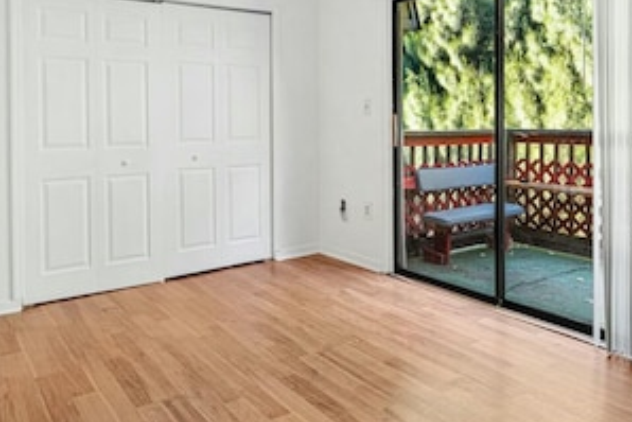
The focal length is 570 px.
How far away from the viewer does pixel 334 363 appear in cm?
287

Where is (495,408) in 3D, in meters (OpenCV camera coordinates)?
(0.73, 0.78, 2.44)

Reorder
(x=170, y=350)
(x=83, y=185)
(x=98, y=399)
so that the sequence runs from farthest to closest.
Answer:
(x=83, y=185), (x=170, y=350), (x=98, y=399)

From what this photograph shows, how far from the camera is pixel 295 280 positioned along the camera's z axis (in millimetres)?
4242

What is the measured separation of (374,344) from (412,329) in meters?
0.31

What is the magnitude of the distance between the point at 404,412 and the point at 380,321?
40.4 inches

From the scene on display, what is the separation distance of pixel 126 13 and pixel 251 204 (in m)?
1.76

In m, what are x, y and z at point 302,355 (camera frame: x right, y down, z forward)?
(-0.07, 0.69, 2.97)

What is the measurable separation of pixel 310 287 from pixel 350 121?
1.40 meters

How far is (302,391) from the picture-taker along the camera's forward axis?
259 centimetres

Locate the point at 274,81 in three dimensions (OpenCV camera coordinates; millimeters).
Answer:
(-345, -1097, 4642)

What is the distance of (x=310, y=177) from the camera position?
4.99 metres

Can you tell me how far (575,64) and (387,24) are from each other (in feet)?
4.72

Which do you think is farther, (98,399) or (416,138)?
(416,138)

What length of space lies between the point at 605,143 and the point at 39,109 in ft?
11.0

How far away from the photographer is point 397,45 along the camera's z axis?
4.18m

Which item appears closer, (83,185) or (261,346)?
(261,346)

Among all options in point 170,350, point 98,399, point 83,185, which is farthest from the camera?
point 83,185

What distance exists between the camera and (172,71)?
4.13m

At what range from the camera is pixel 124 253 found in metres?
4.10

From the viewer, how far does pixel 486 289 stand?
3850 mm

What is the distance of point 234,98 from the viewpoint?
447 cm

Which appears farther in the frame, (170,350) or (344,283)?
(344,283)
